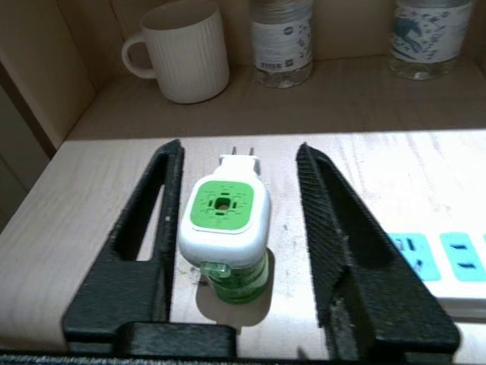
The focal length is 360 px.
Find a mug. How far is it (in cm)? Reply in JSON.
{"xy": [180, 34], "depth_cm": 37.6}
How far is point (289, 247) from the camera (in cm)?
27.4
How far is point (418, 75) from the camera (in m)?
0.390
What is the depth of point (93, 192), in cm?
35.8
